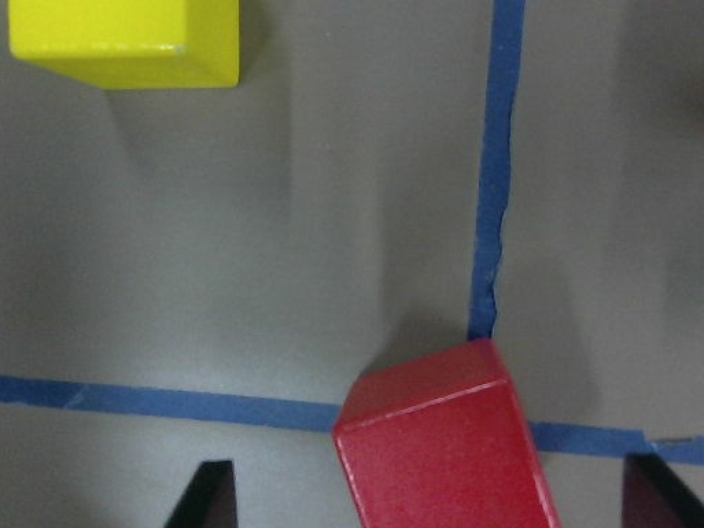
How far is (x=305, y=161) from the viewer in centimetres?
21.2

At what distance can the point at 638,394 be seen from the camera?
20.5 cm

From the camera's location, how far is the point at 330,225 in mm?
213

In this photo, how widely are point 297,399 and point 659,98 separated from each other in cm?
15.3

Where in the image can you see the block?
(445, 462)

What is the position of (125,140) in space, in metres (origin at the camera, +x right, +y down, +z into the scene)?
(-0.077, -0.042, 0.219)

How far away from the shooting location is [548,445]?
0.210 meters

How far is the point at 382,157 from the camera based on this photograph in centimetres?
20.8

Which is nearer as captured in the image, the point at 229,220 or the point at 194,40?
the point at 194,40

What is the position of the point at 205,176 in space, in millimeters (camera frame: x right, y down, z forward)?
(-49, -30, 217)

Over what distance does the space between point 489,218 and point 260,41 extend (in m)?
0.095

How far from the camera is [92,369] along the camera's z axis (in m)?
0.228

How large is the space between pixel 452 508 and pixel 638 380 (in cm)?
8.1

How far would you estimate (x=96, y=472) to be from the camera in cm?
23.1

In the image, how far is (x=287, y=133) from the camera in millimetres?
211

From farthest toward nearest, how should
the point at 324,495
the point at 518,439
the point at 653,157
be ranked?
the point at 324,495 > the point at 653,157 > the point at 518,439

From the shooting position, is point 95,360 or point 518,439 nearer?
point 518,439

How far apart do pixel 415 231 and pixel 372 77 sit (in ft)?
0.171
